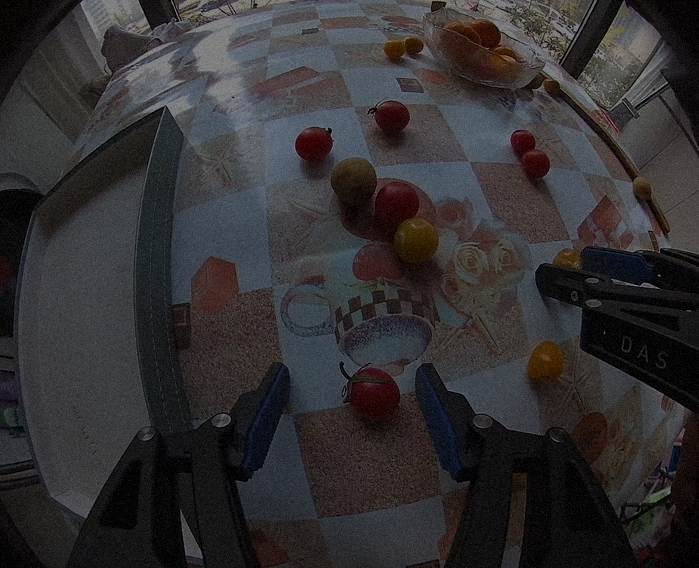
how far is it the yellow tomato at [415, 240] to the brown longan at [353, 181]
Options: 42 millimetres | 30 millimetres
42 millimetres
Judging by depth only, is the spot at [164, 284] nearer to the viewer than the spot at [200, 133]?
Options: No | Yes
Yes
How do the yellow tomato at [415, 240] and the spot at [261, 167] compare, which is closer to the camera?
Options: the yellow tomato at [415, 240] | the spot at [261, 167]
the yellow tomato at [415, 240]
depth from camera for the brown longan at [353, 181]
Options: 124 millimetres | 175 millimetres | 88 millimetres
124 millimetres
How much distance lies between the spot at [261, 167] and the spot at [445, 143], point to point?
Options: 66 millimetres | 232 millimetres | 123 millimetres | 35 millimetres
123 millimetres
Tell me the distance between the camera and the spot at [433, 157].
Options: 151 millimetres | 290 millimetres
151 millimetres
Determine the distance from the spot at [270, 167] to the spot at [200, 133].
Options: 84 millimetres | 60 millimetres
84 millimetres
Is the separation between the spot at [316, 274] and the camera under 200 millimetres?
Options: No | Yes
Yes
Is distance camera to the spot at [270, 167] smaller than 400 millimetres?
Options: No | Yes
Yes
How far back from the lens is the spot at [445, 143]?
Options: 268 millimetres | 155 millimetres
155 millimetres
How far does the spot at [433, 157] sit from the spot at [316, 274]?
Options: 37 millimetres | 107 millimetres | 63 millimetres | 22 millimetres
107 millimetres
